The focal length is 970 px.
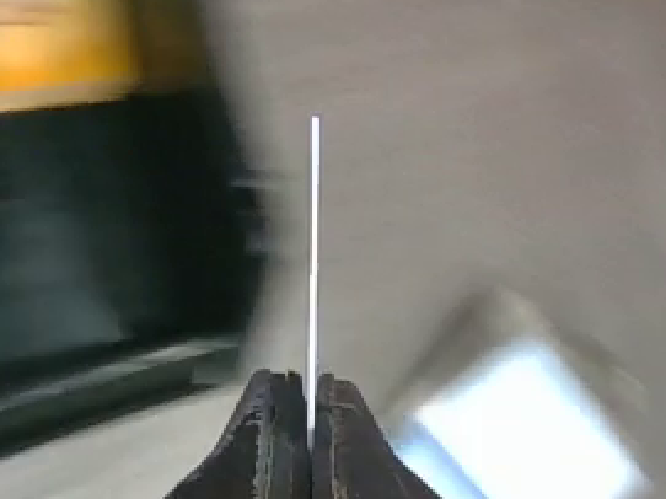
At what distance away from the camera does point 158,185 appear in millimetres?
340

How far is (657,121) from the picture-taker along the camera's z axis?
520mm

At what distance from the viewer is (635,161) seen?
1.659 ft

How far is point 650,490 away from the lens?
474 mm

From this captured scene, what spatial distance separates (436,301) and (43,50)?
194mm

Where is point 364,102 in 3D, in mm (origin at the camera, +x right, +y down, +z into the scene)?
(14, -63, 419)

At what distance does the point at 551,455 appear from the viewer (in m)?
0.409

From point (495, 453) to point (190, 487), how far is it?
326 millimetres

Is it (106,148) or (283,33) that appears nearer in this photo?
(106,148)

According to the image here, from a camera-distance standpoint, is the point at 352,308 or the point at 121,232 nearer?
the point at 121,232

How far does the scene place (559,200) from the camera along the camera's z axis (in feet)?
1.546

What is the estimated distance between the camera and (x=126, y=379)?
0.980ft

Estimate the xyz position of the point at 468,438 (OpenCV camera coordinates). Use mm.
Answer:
(56, 79, 400)

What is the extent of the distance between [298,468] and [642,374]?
41.8 cm

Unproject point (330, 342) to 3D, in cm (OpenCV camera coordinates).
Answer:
(-0.1, 3.8, 39.0)

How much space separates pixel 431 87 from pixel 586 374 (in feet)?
0.512

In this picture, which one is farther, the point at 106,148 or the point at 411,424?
the point at 411,424

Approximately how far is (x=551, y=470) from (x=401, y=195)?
13.4cm

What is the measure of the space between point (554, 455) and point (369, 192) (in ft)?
0.449

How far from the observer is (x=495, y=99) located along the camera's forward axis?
0.460 m

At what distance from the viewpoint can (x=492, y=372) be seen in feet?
1.294
